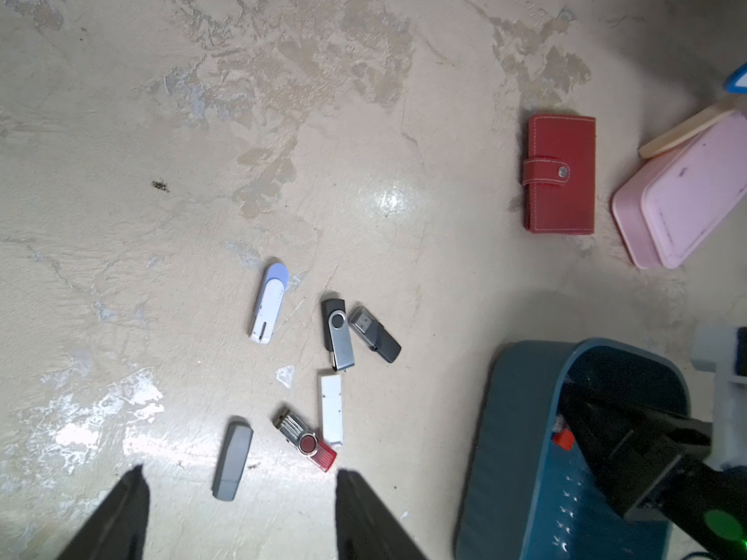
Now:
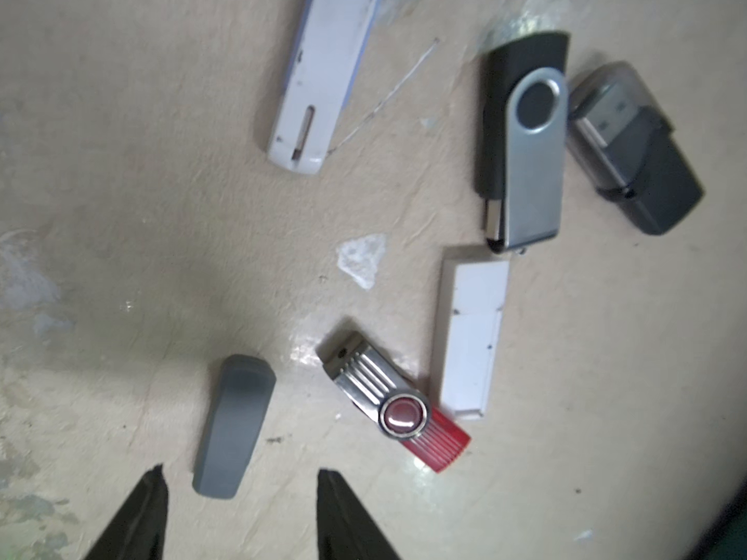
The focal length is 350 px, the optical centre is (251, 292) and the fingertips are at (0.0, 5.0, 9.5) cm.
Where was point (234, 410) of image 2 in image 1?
[234, 449]
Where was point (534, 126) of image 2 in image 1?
[338, 327]
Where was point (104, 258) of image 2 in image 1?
[181, 378]
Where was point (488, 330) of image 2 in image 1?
[337, 404]
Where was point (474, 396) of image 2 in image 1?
[337, 435]
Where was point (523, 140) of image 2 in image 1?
[335, 332]
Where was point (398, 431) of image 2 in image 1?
[306, 454]
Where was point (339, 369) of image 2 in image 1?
[279, 424]
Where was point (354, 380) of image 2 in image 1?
[286, 428]
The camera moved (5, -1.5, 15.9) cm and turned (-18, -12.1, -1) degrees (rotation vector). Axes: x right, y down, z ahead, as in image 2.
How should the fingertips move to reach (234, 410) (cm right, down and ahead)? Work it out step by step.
Match in image 1: (234, 449)
Lens distortion: small, but non-square pixels can throw off triangulation
Estimated depth ≈ 12.0 cm
Right of the camera ≈ -0.6 cm
Down from the camera ≈ 3.8 cm
From the fingertips = (right, down, depth) - fingertips = (-0.6, 3.8, 12.0) - (0.0, 5.0, 9.5) = (-0.6, -1.2, 2.5) cm
Is that point where the fingertips would close? no
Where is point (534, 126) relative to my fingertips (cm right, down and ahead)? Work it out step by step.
Match in image 1: (338, 327)
Lens distortion: small
With the camera's turn undone = (338, 327) rotated by (18, 12.1, 1) degrees = (426, 216)
Parallax in x = 426 - 534 = -108 px
Pixels from centre = 426 - 251 = 175 px
Depth = (focal length · move right - pixels from centre · move ahead) / parallax = (350 · 5 - 175 · 15.9) / (-108) = (1750 - 2782.5) / (-108) = -1032.5 / (-108) = 9.6 cm
Right of the camera ≈ 7.8 cm
Down from the camera ≈ -4.2 cm
From the fingertips = (right, down, depth) - fingertips = (7.8, -4.2, 9.6) - (0.0, 5.0, 9.5) = (7.8, -9.2, 0.1) cm
Is that point where the fingertips would close? no
